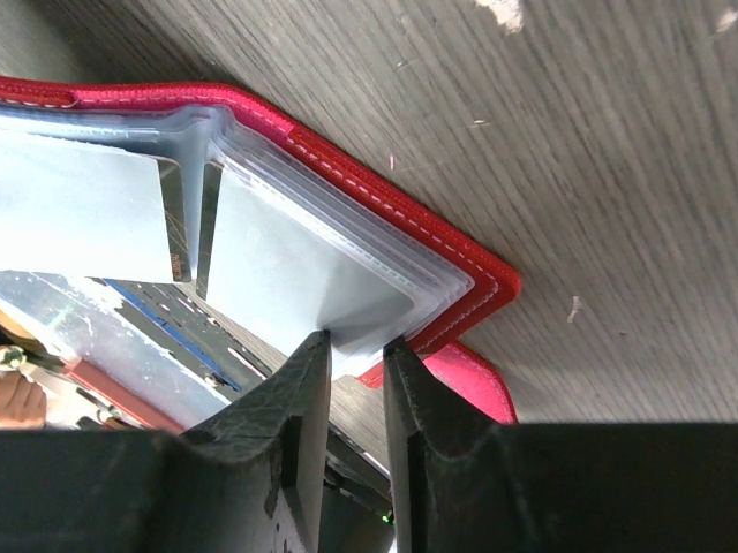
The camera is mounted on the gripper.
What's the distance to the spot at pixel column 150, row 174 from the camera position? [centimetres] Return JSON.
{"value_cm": 10.7}

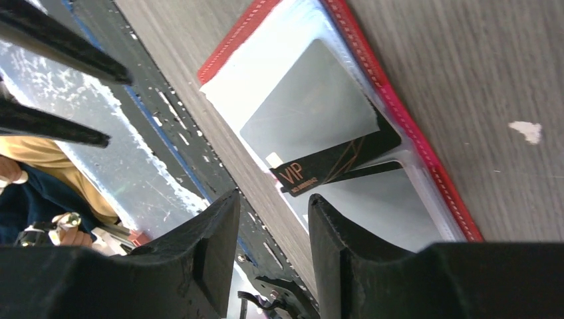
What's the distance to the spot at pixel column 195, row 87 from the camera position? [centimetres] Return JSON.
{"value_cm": 19.6}

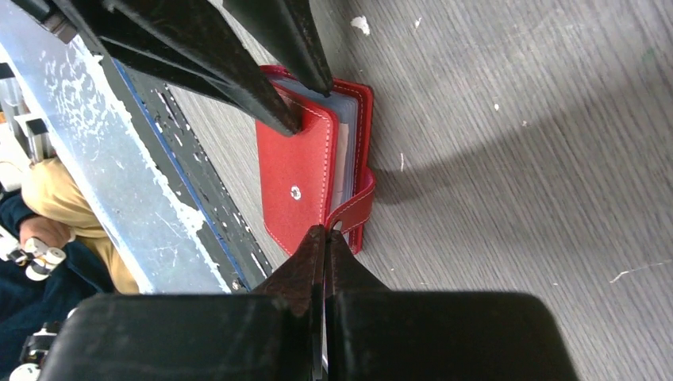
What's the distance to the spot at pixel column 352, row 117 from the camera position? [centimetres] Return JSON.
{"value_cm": 15.6}

